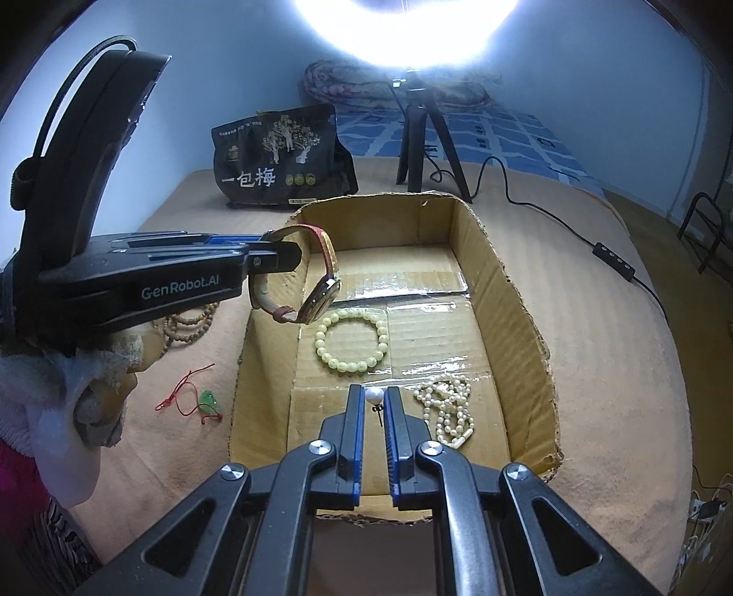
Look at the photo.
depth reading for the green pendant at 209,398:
21.1 cm.
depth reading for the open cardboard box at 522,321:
16.4 cm.
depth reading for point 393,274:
26.8 cm.
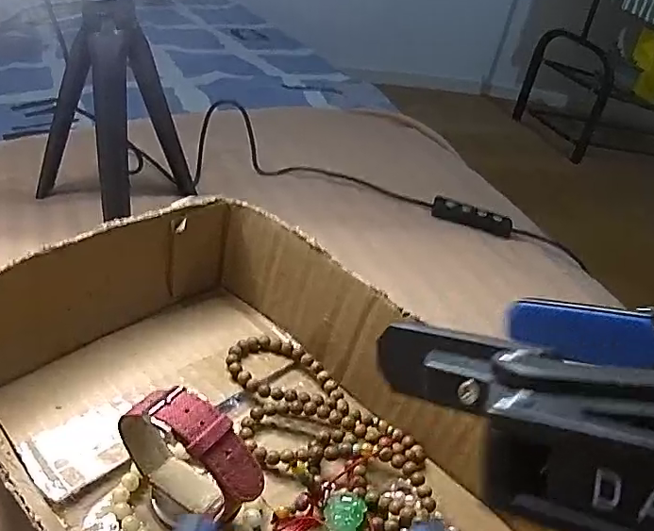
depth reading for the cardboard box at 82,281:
27.1 cm.
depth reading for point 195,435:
18.9 cm.
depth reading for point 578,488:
7.6 cm.
